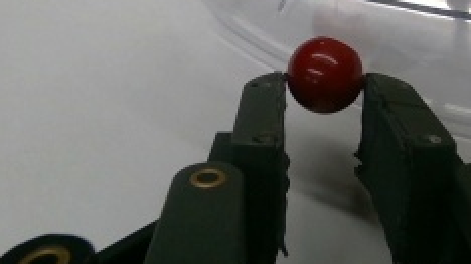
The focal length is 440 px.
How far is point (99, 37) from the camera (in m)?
0.167
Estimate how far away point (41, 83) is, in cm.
16.0
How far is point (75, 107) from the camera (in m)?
0.151
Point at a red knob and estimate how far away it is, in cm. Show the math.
Pixel: (325, 75)
Opposite edges: (298, 47), (352, 102)
Apparent size = √((352 - 298)² + (102 - 47)²) = 77 px
Physical size ≈ 1.7 cm
Distance = focal length · physical size / apparent size = 440 · 1.7 / 77 = 9.7 cm
